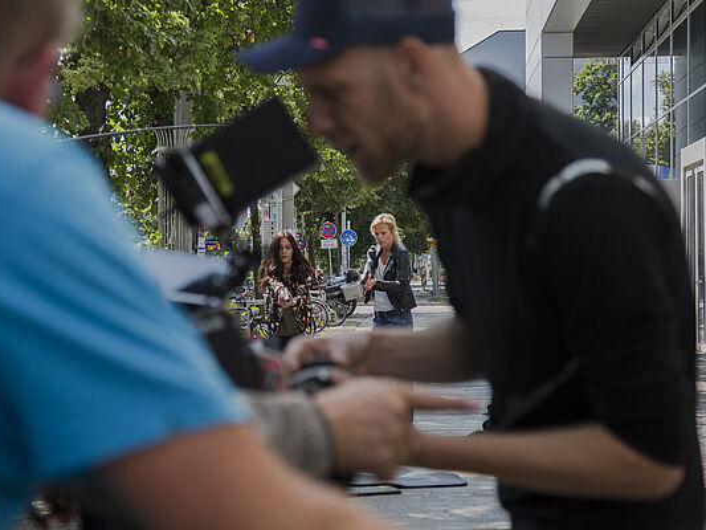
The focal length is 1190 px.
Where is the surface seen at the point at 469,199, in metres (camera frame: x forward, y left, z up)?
(1.79, -0.18, 0.10)

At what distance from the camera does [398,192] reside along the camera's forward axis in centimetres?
5806

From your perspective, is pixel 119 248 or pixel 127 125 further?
pixel 127 125

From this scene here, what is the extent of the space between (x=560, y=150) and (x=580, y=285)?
223 mm

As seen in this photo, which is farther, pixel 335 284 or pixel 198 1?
pixel 335 284

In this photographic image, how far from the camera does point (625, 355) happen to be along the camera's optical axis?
161 cm

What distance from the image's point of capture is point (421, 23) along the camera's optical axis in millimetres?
1673

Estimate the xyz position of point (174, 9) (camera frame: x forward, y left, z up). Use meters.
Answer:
(14.20, 2.14, 3.05)

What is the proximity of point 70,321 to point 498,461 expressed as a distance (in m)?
0.98

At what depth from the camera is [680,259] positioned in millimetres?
1742

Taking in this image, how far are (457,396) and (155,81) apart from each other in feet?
44.5

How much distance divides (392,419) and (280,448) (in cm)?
23

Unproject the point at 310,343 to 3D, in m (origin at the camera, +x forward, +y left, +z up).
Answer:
(1.83, 0.07, -0.12)

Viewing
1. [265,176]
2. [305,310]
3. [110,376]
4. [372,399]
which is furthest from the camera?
[305,310]

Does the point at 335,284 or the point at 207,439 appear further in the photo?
the point at 335,284

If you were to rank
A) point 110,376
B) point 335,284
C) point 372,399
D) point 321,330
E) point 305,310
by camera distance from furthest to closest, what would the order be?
point 335,284
point 321,330
point 305,310
point 372,399
point 110,376

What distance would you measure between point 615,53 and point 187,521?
114 ft

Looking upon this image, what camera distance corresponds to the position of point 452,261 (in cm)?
202

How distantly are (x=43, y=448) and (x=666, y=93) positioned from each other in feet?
93.2

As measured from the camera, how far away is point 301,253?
523 inches

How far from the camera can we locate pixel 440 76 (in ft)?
5.74

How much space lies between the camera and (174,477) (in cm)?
89

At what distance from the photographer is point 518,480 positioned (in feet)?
5.66
